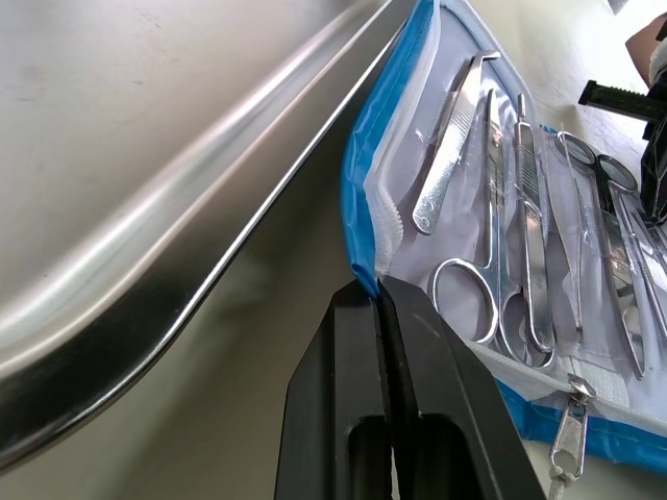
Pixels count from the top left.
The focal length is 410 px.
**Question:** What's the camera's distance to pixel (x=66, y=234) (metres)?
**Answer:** The camera is 0.083 metres from pixel (x=66, y=234).

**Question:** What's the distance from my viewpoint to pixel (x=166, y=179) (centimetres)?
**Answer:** 9.9 centimetres or so.

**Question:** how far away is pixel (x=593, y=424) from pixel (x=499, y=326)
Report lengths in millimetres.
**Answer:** About 39 millimetres apart.

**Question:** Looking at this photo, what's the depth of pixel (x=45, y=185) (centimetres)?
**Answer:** Around 8.7 centimetres.

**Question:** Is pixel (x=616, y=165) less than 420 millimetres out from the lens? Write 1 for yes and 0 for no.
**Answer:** 1

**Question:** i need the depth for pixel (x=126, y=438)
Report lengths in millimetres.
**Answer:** 69 millimetres.

